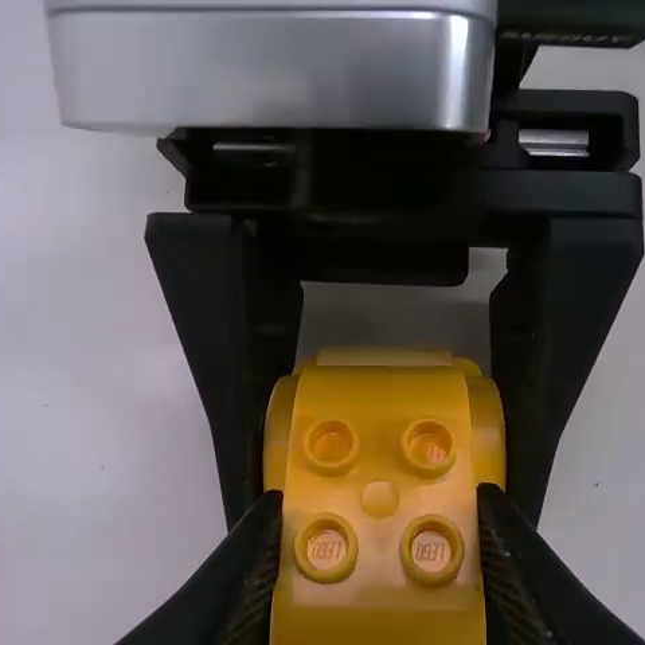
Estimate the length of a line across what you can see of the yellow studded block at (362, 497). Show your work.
Physical span ≈ 3.3 cm
Opposite edges: (284, 497), (476, 497)
Apparent span = 476 − 284 = 192 px
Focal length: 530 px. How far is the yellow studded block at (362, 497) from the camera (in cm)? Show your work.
Distance = focal length × physical span / apparent span = 530 × 3.3 / 192 = 9.1 cm
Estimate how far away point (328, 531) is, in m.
0.09
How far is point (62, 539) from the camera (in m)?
0.14
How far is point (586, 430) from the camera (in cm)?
15.0
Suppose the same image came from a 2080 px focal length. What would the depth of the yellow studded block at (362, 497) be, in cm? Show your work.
Distance = focal length × physical span / apparent span = 2080 × 3.3 / 192 = 35.8 cm
